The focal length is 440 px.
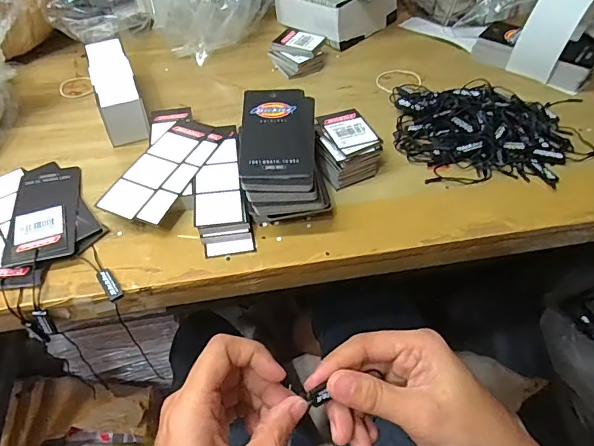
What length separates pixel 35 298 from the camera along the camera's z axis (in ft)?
0.94

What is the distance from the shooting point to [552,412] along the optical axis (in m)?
0.81

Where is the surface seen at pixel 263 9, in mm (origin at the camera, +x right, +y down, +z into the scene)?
(-43, -267, 546)

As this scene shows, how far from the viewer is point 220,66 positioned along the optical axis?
494mm

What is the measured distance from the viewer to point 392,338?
25.0cm

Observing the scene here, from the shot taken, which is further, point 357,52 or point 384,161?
point 357,52

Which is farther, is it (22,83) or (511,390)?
(511,390)

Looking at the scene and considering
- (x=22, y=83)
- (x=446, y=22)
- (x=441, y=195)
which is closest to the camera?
(x=441, y=195)

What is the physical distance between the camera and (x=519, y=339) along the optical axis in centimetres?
94.3

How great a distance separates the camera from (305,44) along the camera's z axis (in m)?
0.47

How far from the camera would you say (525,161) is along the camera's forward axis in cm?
38.3

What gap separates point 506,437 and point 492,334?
34.26 inches

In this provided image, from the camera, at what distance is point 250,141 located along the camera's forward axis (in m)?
0.33

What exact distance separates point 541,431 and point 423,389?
0.79m

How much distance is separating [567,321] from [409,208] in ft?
2.01

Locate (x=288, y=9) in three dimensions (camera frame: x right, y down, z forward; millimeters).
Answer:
(-12, -258, 530)

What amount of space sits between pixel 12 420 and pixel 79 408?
13.4cm

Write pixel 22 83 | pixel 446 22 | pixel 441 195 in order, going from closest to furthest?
pixel 441 195
pixel 22 83
pixel 446 22

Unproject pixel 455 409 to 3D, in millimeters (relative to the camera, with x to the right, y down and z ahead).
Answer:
(78, 92, 224)

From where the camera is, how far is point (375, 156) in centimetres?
36.5

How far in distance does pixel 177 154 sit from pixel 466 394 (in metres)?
0.27

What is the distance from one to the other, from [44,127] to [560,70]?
0.51 meters

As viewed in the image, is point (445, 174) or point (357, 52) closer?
point (445, 174)
